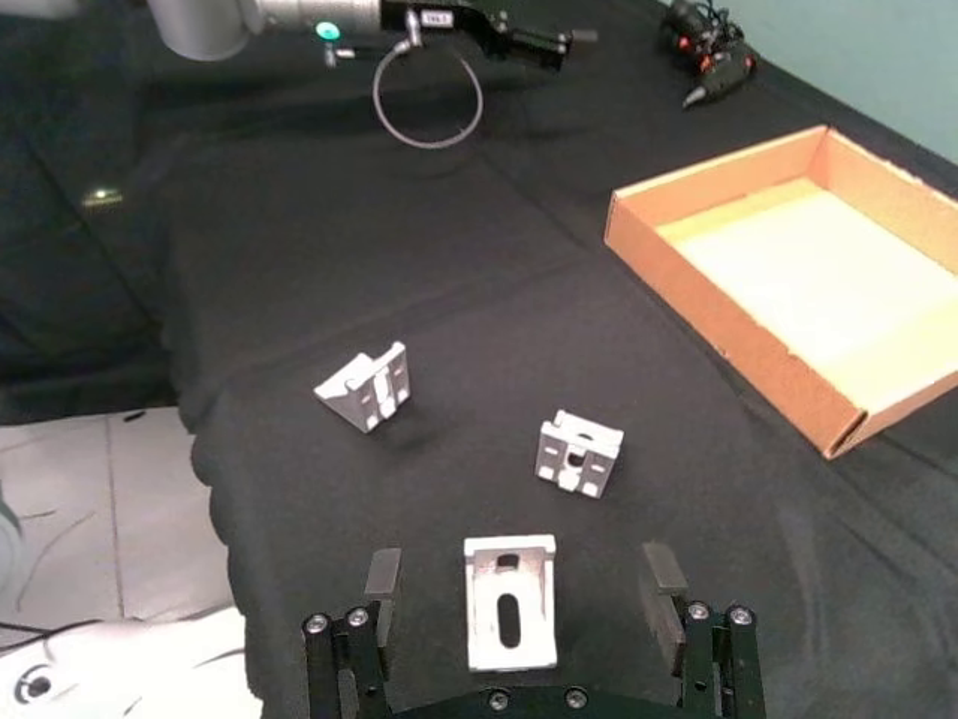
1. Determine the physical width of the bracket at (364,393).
4.6 cm
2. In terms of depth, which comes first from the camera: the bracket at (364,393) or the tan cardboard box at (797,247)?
the bracket
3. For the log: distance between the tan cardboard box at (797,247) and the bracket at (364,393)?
32.2 cm
